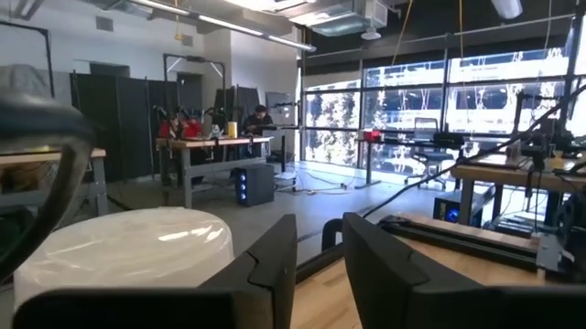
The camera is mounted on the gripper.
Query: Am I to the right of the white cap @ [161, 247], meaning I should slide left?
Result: yep
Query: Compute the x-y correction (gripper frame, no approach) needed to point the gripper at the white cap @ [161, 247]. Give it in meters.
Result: 0.076 left, then 0.032 down
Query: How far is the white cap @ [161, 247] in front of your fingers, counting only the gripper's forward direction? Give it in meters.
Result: 0.027
